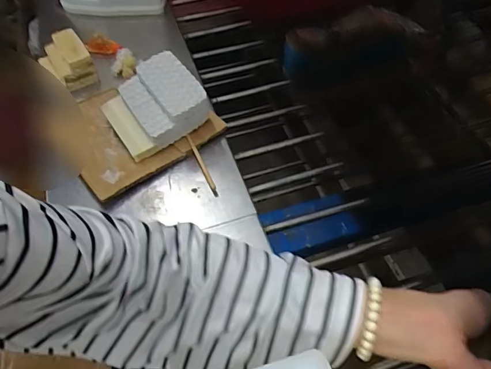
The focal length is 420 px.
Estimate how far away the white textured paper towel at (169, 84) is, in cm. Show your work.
Edges: (158, 53), (208, 115)
Real size ≈ 10.1 cm
Apparent size = sqrt((208 - 158)^2 + (115 - 53)^2) = 80 px
Distance from the camera = focal length * real size / apparent size = 420 * 10.1 / 80 = 53.0 cm
